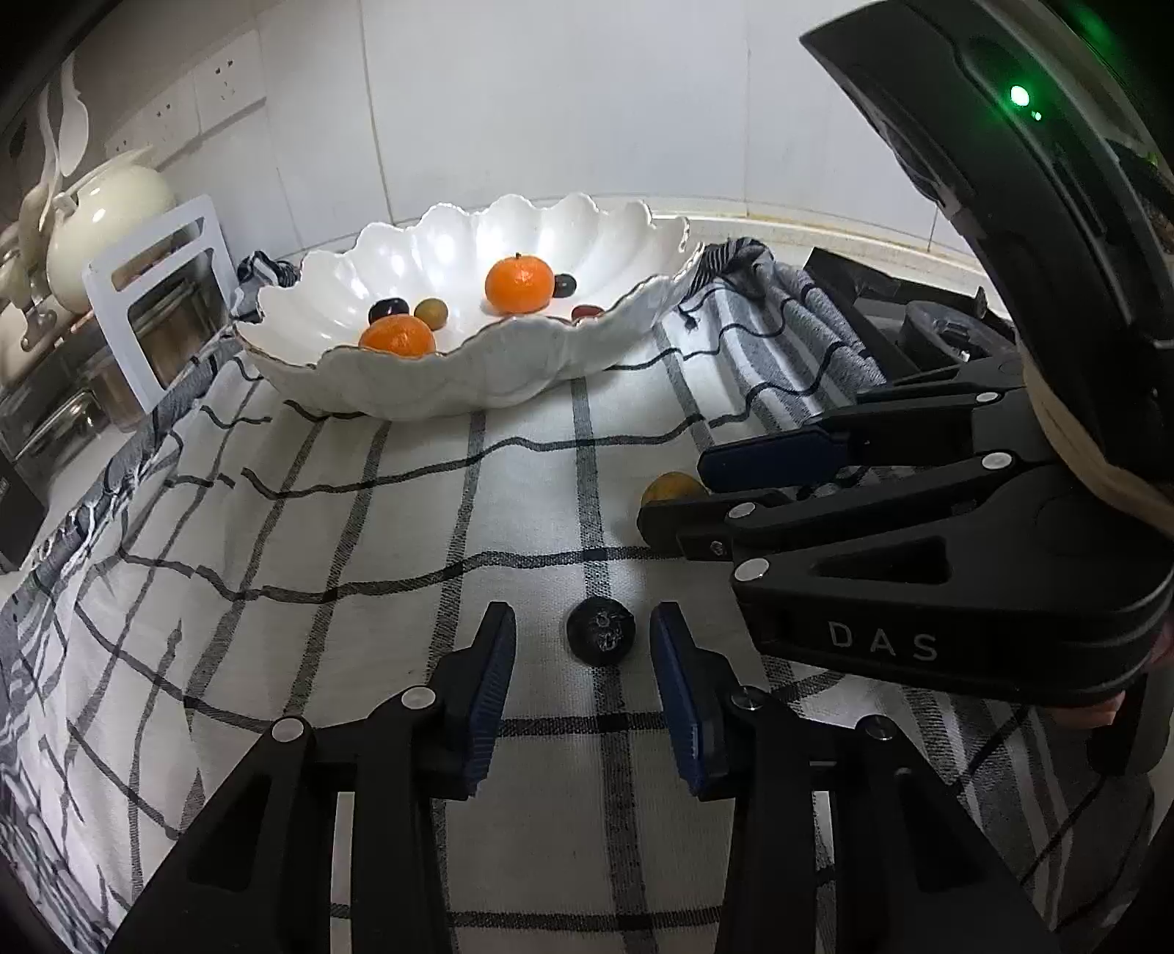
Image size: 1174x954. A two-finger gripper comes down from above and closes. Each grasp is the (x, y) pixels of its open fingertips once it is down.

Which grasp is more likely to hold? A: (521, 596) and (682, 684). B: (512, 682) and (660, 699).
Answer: A

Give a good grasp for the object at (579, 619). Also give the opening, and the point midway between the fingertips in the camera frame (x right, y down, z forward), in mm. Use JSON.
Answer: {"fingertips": [[533, 636], [666, 633]], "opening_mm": 43, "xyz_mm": [6, 44, 140]}

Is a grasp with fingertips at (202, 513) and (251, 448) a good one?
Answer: No

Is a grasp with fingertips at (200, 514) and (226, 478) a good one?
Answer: No

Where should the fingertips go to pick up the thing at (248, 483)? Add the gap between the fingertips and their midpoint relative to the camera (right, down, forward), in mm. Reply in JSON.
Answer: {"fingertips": [[238, 506], [267, 467]], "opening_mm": 28, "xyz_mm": [-174, -6, 194]}

